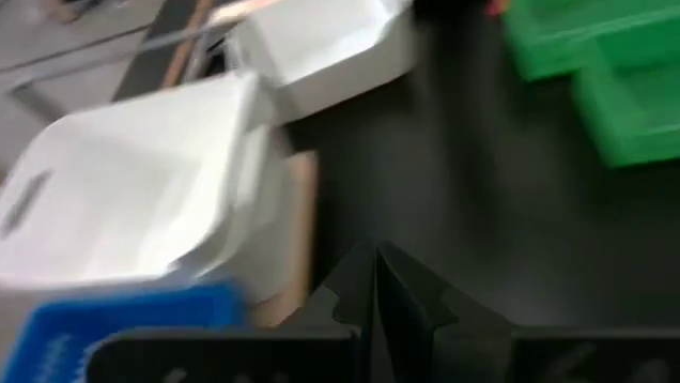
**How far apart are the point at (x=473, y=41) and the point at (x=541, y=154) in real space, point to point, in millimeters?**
Roughly 175 mm.

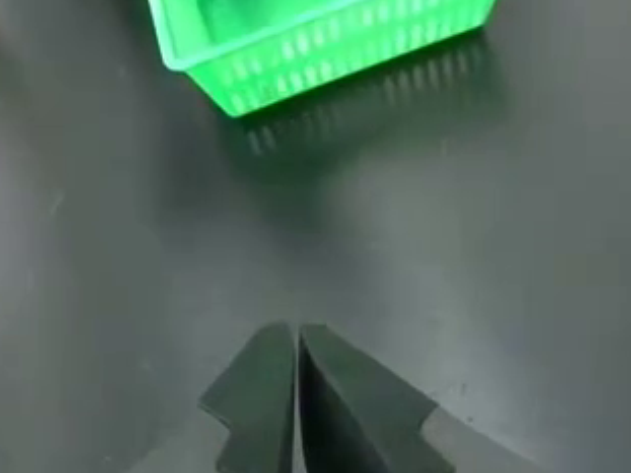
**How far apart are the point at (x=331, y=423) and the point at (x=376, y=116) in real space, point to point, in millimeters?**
Roughly 234 mm.

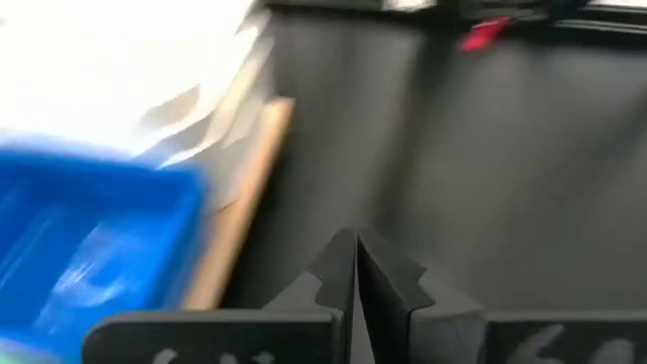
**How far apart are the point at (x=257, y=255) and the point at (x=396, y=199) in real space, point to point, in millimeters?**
Roughly 145 mm.

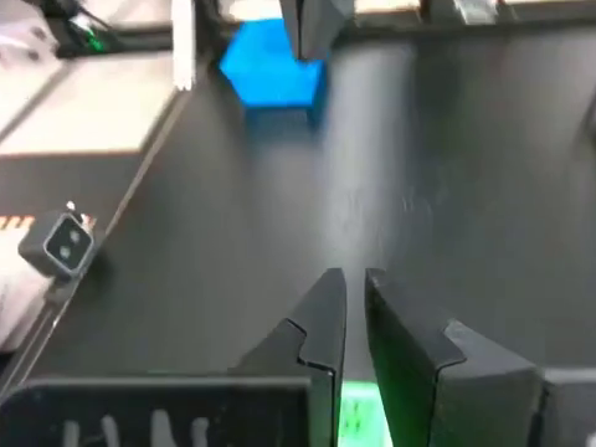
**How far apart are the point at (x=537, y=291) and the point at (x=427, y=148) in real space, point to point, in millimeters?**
Roughly 189 mm.

